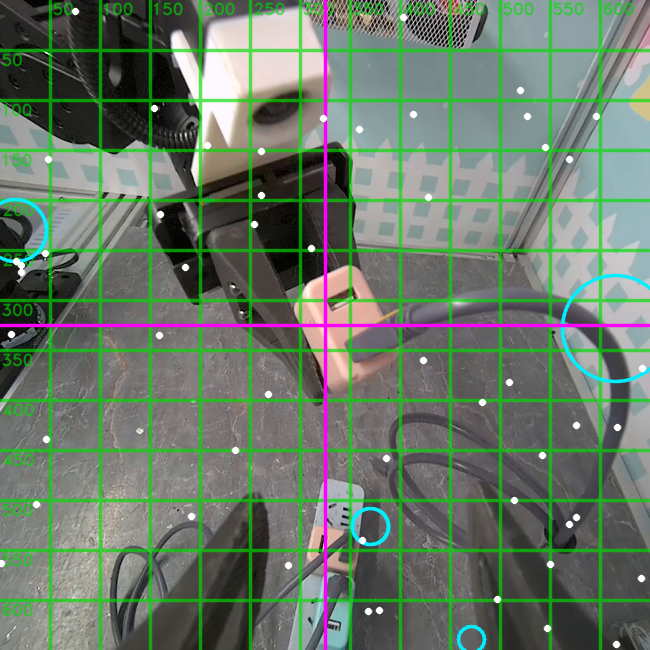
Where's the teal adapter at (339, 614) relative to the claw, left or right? left
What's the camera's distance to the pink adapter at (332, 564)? ~30.2 cm
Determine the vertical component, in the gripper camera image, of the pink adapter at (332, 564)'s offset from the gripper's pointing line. 21.9 cm down
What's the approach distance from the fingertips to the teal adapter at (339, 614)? ~8.4 cm
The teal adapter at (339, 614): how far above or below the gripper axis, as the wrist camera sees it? 21.4 cm down
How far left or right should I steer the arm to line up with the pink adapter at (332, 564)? 2.3 cm left
